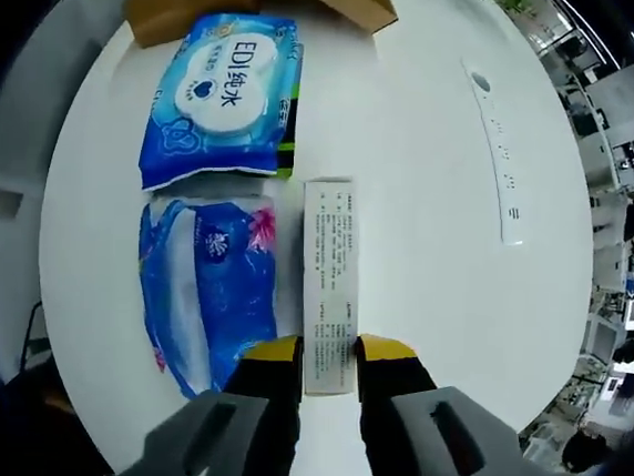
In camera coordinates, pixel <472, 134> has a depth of 22.2 cm.
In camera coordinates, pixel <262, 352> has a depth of 9.1 cm.
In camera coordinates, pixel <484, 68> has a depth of 24.9 cm.
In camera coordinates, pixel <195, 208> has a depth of 11.3 cm.
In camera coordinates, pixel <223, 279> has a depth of 11.5 cm.
